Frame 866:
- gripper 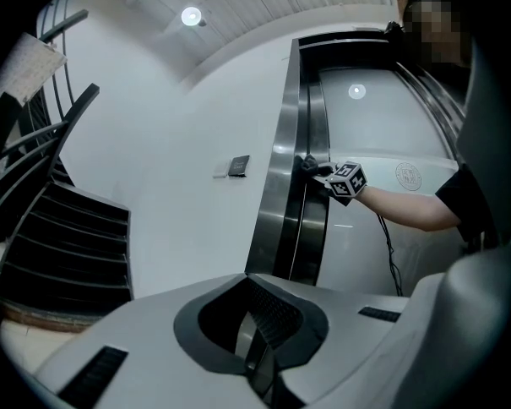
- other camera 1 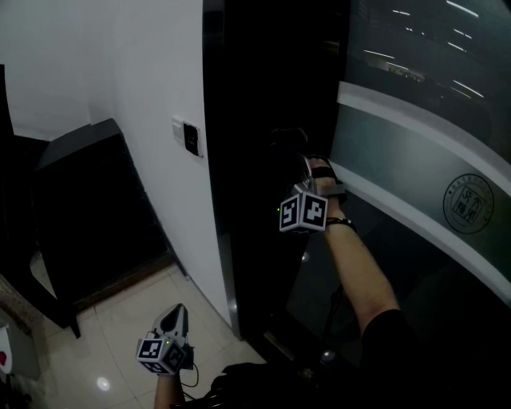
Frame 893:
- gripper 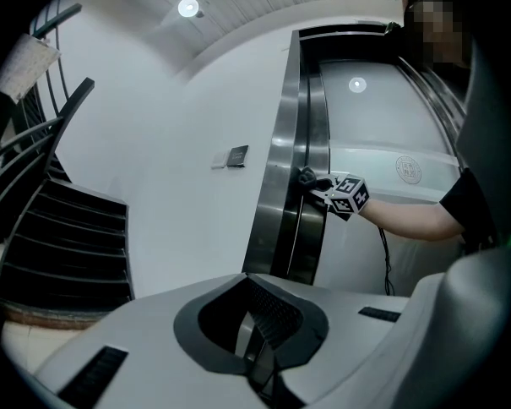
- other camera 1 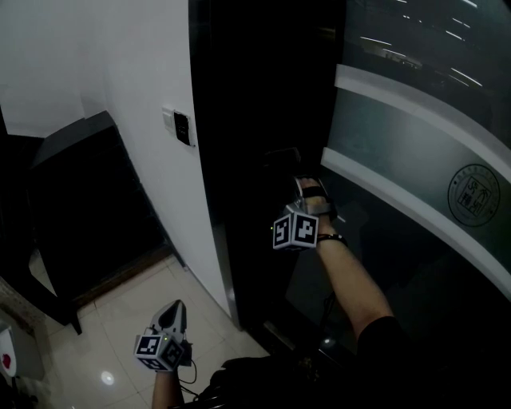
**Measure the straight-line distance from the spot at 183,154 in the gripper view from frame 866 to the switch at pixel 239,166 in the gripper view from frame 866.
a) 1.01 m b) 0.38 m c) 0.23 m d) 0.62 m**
d

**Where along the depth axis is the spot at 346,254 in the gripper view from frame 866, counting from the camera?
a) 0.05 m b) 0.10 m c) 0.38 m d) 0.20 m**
c

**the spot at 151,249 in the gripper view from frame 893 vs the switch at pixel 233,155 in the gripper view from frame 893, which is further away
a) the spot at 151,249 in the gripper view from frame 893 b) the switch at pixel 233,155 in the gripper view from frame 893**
a

